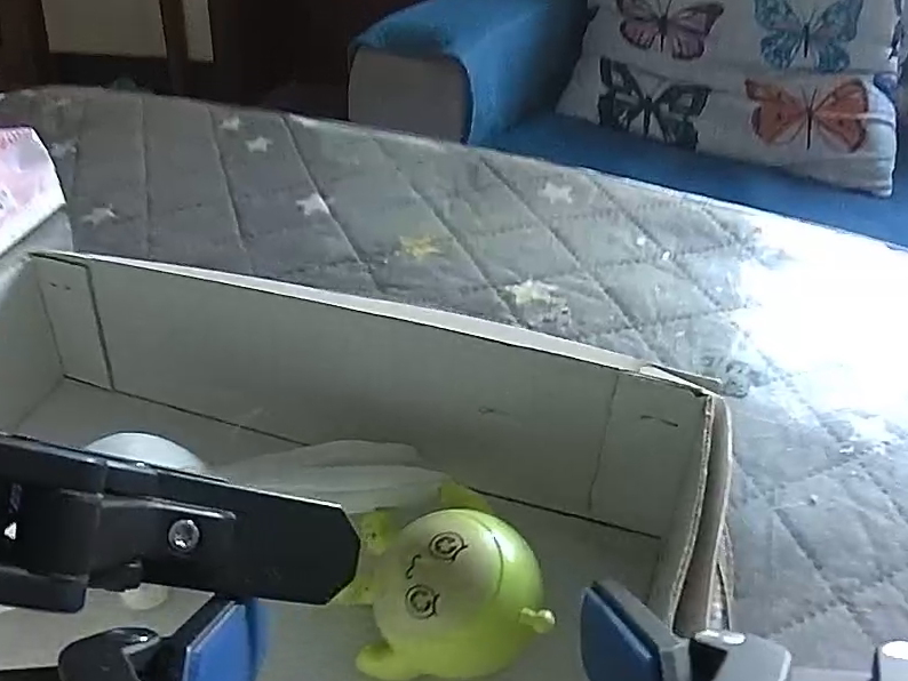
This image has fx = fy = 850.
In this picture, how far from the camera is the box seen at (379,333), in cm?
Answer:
Roughly 28.8 centimeters from the viewpoint.
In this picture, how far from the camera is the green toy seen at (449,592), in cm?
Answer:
Roughly 22.4 centimeters from the viewpoint.
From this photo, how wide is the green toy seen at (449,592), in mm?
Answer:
Probably around 51 millimeters.
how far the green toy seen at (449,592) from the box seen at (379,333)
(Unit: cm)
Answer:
Best guess: 10.1 centimeters.
